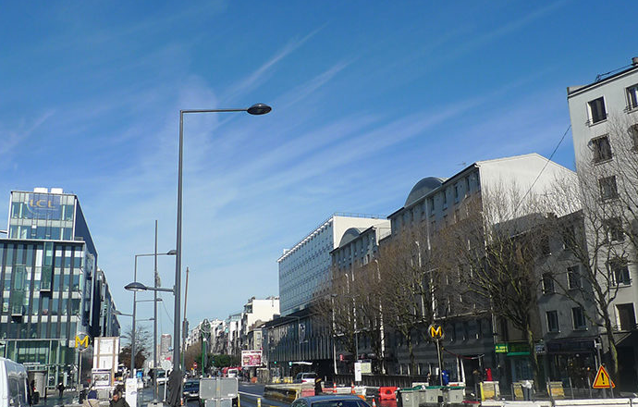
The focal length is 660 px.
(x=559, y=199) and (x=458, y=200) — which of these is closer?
(x=559, y=199)

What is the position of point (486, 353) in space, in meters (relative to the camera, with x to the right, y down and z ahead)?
(13.55, 12.06, 53.29)

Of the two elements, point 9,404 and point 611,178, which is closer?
point 9,404

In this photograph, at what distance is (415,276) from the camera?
50729 mm

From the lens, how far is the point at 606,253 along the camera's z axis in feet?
126

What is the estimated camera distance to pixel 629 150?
105 ft

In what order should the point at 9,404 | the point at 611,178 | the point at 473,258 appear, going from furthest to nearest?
the point at 473,258
the point at 611,178
the point at 9,404

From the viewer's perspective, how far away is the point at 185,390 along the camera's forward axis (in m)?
46.2

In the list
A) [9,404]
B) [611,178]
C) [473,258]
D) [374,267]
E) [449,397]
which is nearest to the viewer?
[9,404]

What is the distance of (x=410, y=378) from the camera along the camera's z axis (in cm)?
4455

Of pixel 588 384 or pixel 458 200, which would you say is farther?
pixel 458 200

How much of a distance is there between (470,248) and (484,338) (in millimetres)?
15508

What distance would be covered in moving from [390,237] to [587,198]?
33.8m

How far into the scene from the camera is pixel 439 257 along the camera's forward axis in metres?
47.4

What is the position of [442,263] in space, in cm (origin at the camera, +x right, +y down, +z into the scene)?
(872, 417, 4629)

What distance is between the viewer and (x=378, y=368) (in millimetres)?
64290

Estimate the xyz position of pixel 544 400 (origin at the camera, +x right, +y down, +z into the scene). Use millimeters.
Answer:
(7043, 6144, 20697)

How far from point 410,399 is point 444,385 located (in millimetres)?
3733

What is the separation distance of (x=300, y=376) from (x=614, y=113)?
155ft

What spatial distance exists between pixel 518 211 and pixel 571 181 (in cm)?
460

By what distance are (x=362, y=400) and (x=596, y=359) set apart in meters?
32.4

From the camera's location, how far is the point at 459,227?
42.7 metres

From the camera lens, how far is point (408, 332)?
53340mm
